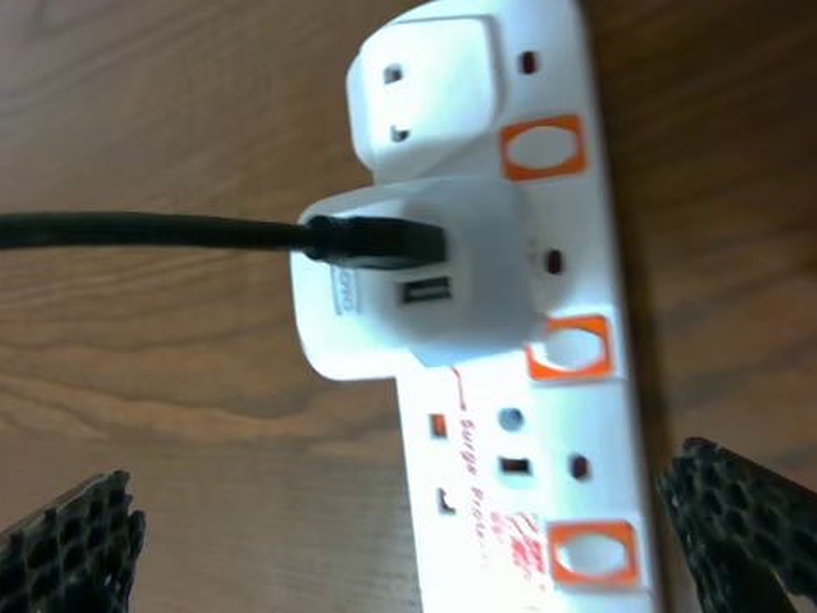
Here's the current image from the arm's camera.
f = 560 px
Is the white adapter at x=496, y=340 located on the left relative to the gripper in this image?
No
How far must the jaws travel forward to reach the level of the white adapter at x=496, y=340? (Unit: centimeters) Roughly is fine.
Approximately 4 cm
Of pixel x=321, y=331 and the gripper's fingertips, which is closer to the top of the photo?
Pixel x=321, y=331
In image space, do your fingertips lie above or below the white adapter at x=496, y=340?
Below
